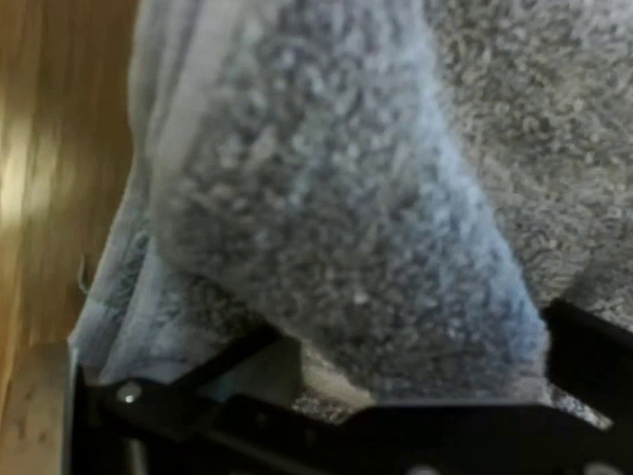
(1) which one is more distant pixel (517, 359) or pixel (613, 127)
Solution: Pixel (613, 127).
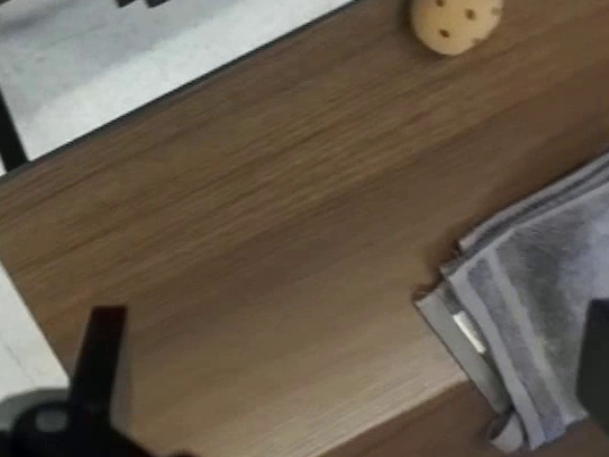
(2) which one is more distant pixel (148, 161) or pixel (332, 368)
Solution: Pixel (332, 368).
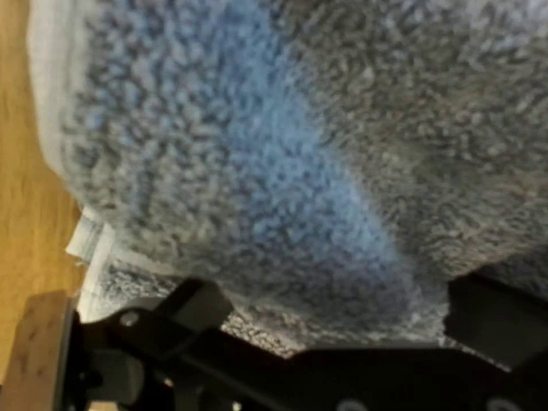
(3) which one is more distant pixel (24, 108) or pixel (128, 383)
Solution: Pixel (24, 108).
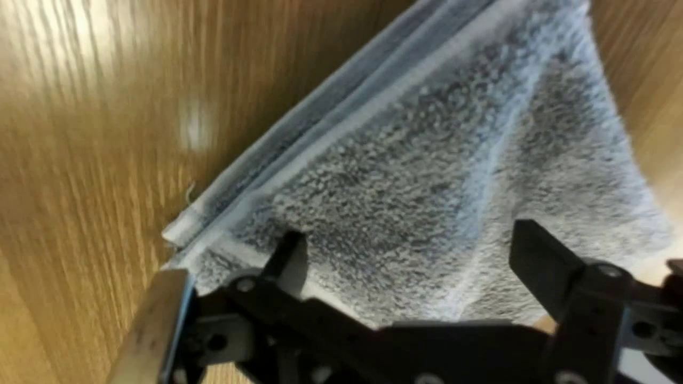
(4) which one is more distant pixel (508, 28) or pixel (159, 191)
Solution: Pixel (159, 191).
